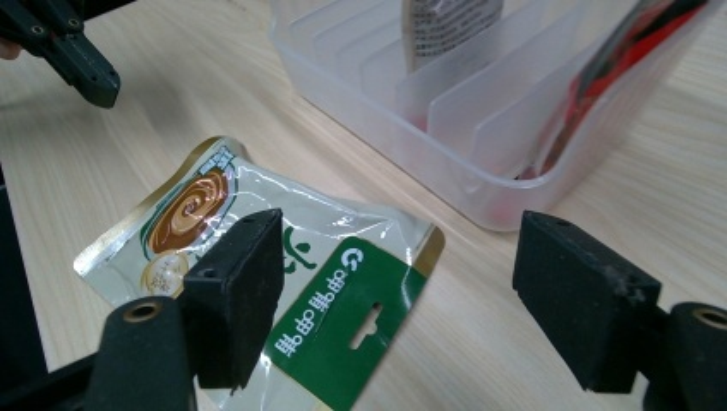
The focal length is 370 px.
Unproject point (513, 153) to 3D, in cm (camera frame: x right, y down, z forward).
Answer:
(6.9, -2.4, 17.0)

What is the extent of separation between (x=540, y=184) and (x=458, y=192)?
45mm

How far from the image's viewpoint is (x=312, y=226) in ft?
0.663

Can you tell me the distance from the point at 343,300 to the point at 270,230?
98 millimetres

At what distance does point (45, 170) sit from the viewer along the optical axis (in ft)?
0.928

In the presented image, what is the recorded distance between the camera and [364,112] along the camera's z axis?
21.6cm

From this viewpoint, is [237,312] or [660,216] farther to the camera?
[660,216]

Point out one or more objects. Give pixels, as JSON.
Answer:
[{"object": "clear divided bin", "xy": [479, 129]}]

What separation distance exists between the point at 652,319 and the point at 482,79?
5.58 inches

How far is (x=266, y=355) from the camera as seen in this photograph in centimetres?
16.9

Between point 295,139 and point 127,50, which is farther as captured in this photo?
point 127,50

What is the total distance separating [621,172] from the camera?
0.210 metres

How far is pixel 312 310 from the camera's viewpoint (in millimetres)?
177

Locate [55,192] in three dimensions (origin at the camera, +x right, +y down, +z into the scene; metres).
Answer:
(-0.220, -0.009, 0.265)

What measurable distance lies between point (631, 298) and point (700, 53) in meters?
0.304

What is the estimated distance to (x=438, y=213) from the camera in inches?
8.28

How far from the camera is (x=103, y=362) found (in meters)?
0.052
